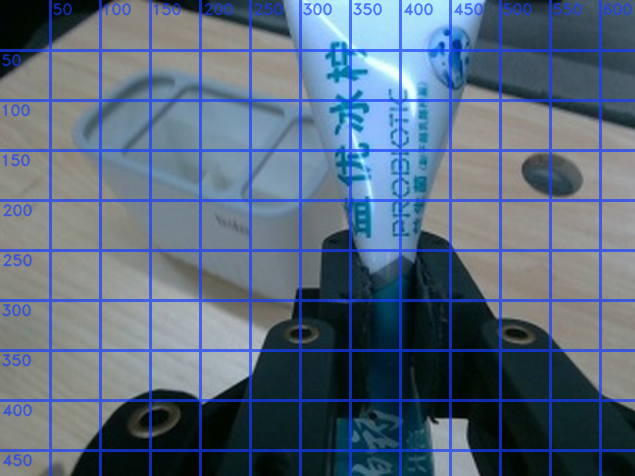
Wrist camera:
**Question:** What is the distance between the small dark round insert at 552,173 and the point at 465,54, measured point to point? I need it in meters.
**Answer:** 0.325 m.

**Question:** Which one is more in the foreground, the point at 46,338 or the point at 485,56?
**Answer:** The point at 46,338.

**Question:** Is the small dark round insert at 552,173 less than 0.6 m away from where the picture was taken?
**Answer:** Yes.

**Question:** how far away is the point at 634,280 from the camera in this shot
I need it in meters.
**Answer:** 0.291 m.

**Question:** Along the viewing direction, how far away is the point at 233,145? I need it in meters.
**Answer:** 0.292 m.

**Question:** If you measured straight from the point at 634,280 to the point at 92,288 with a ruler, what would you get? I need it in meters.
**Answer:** 0.390 m.

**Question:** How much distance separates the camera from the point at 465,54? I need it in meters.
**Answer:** 0.077 m.

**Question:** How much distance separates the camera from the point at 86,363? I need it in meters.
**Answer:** 0.294 m.

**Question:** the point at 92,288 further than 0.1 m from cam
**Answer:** Yes.

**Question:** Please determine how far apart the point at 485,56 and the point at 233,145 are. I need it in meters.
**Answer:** 1.364 m.

